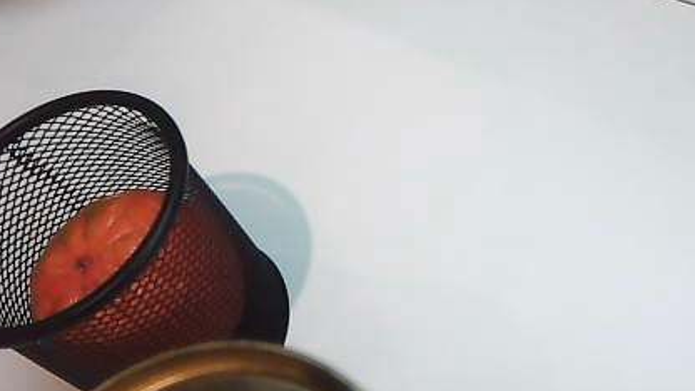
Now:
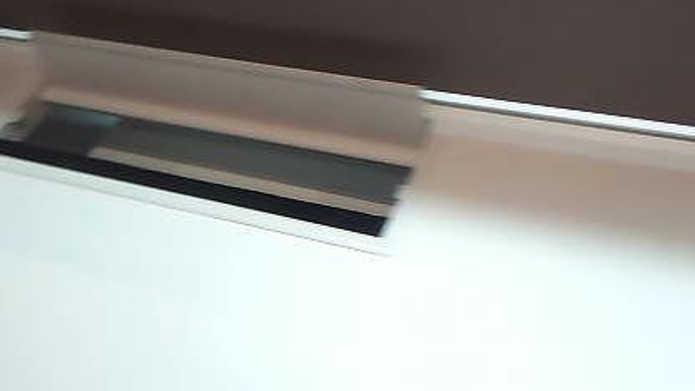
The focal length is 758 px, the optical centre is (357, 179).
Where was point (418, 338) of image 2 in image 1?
out of view
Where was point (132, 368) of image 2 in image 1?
[558, 238]
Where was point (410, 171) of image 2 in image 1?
out of view
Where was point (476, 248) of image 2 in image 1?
out of view
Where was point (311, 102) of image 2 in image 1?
out of view
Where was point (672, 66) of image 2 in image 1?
out of view
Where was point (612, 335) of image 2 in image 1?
out of view
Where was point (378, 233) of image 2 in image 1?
out of view
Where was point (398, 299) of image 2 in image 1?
out of view
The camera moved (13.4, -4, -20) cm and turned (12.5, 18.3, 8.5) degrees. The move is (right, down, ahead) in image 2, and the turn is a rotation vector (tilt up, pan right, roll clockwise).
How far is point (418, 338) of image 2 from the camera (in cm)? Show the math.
Match in image 1: out of view, so can't triangulate
Depth ~ 47.0 cm
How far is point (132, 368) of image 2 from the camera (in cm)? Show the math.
Match in image 1: (558, 238)
Lens distortion: small
Without the rotation = (558, 238) rotated by (-12.5, -18.3, -8.5) degrees = (333, 393)
Shift in x = 333 - 132 = 201 px
Pixels from centre = 333 - 357 = -24 px
Depth = (focal length * move right - pixels from centre * move ahead) / shift = (758 * 13.4 - (-24) * (-20)) / 201 = (10157.2 - 480) / 201 = 9677.2 / 201 = 48.1 cm
